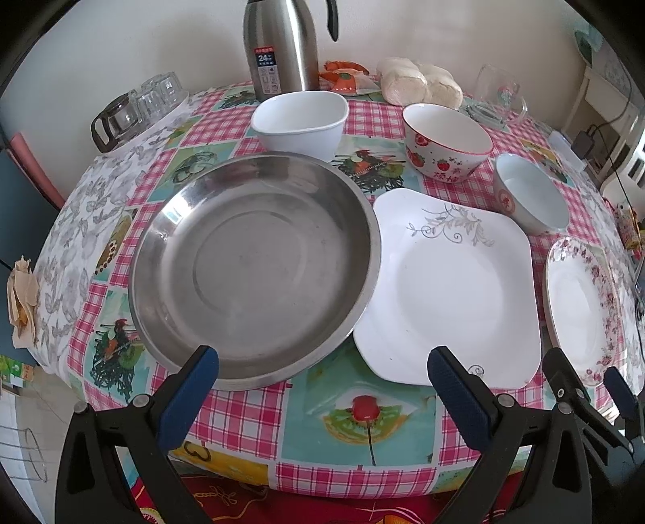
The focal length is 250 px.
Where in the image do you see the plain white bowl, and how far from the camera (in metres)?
(300, 121), 0.290 metres

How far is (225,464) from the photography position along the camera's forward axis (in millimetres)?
145

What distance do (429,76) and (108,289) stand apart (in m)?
0.571

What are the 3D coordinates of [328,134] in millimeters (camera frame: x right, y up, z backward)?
(8, 146, -224)

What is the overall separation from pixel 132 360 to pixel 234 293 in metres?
0.132

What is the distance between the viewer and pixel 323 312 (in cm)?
19.7

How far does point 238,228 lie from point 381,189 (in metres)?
0.159

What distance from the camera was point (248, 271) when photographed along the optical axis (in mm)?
220

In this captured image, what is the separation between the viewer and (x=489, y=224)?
0.659 ft

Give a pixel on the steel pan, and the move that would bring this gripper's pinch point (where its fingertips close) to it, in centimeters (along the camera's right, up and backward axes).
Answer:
(253, 270), offset (-6.1, 4.1, -8.9)

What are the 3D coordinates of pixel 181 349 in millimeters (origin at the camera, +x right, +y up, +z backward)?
(-118, -61, -178)

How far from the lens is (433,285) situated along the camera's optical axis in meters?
0.197

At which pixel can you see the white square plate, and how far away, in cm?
(447, 290), 19.5 cm

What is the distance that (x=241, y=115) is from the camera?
0.349 meters

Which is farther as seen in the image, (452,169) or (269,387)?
(452,169)

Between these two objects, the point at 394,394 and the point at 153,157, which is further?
the point at 153,157

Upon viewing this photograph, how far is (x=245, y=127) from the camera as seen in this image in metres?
0.328

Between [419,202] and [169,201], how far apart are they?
258 millimetres

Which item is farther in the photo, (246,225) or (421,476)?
(246,225)

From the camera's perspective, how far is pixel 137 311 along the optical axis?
0.565ft
